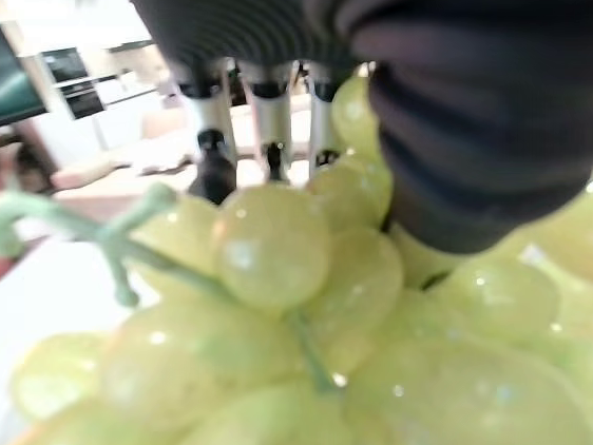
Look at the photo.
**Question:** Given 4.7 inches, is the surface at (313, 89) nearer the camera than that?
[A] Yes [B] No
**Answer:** A

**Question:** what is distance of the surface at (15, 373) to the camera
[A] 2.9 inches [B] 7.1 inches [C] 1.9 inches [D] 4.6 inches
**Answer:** A

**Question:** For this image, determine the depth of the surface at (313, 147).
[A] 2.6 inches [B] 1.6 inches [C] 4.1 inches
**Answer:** C

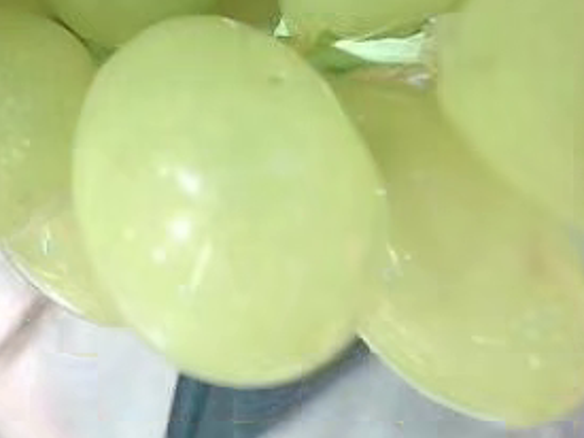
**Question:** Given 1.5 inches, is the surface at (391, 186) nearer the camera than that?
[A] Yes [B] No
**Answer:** B

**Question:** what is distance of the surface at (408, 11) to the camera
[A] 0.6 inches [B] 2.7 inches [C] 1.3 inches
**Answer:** B

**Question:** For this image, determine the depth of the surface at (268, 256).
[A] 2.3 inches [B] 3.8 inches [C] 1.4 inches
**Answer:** A

